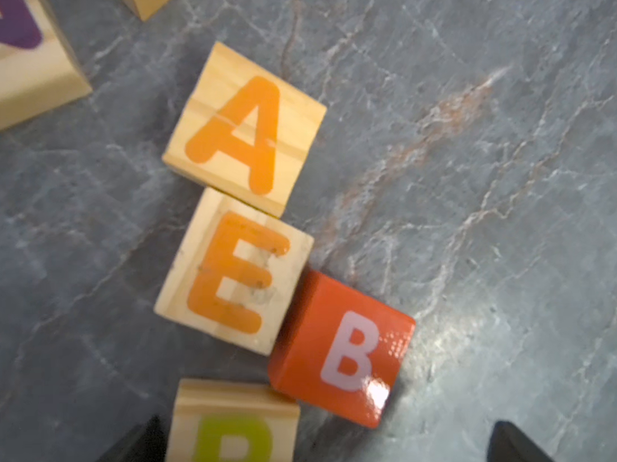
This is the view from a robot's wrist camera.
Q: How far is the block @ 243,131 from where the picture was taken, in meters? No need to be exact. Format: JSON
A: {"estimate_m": 0.09}
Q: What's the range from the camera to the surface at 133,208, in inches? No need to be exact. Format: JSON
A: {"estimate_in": 4}
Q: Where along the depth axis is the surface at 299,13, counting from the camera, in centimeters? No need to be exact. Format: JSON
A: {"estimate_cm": 11}
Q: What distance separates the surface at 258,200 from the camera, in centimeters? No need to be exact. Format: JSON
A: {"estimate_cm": 9}
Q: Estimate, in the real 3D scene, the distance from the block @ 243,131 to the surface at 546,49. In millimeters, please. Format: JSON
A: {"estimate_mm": 110}
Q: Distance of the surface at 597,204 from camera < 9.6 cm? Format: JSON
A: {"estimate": false}
